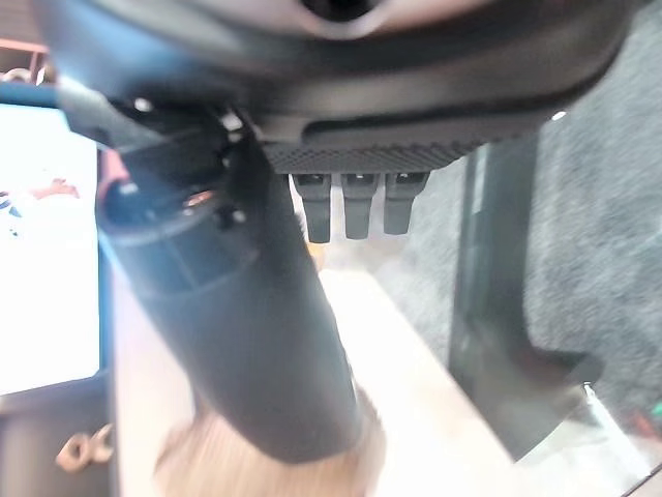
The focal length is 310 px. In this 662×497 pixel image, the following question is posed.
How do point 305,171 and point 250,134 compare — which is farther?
point 305,171

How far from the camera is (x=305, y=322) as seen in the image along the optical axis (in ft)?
0.221

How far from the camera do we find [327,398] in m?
0.080

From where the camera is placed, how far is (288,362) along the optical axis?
68 mm

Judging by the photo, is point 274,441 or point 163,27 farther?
point 274,441

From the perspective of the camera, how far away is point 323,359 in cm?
7.4

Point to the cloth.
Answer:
[208,461]

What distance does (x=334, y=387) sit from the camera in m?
0.081

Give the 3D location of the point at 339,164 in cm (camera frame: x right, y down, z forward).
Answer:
(0.2, -2.4, 8.0)

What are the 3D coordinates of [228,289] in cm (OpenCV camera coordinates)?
(-1.8, 0.6, 5.4)

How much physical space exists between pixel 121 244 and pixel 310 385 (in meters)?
0.050

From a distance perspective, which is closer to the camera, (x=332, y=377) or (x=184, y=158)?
(x=184, y=158)

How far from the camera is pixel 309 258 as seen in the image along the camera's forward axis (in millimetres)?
70

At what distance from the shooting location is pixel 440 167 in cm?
8.2

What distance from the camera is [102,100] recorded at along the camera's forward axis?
0.046m

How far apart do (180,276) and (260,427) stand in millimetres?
47

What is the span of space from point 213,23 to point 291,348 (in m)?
0.056

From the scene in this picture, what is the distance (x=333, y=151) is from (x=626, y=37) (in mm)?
50
